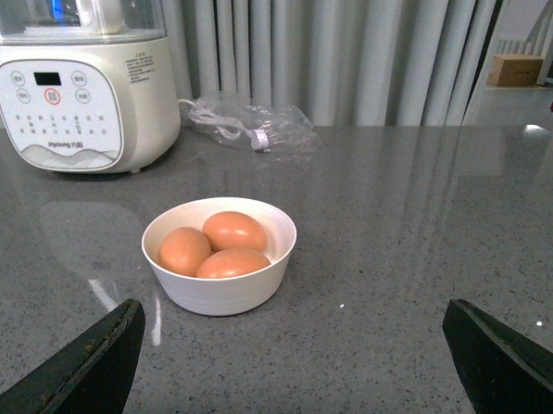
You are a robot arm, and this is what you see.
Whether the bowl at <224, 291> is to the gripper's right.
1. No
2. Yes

1. No

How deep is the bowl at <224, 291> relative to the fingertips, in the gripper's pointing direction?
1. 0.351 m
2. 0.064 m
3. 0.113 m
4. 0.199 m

3. 0.113 m

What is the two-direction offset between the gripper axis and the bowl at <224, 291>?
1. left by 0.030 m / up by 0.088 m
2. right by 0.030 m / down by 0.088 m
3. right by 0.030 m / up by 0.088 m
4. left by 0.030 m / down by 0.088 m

4. left by 0.030 m / down by 0.088 m

